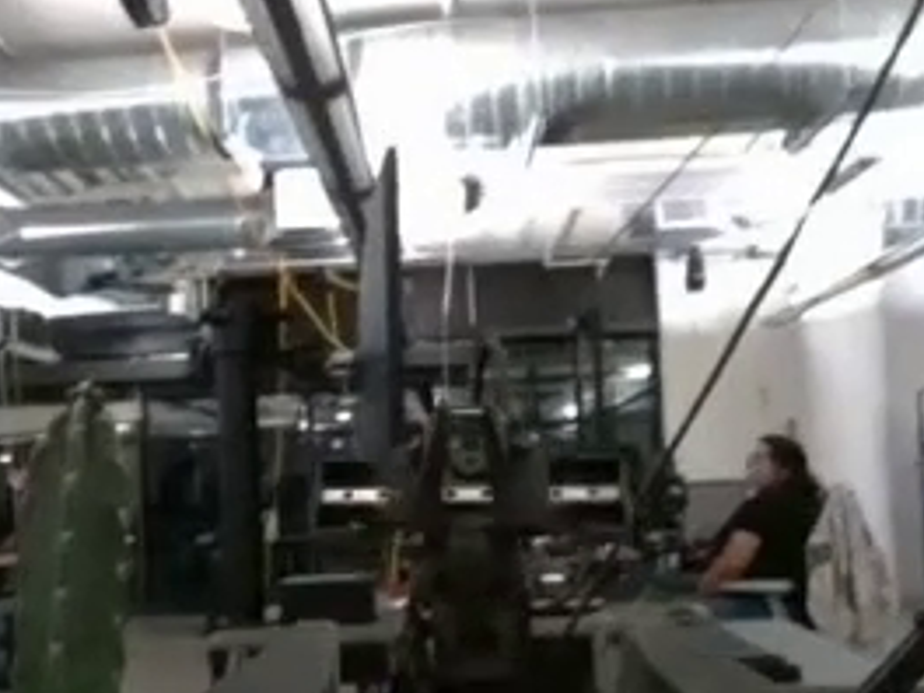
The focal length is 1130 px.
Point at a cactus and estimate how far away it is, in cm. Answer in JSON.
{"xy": [78, 551], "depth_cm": 67.7}
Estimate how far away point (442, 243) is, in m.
5.49
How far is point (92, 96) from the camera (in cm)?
481.2
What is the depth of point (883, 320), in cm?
540.1
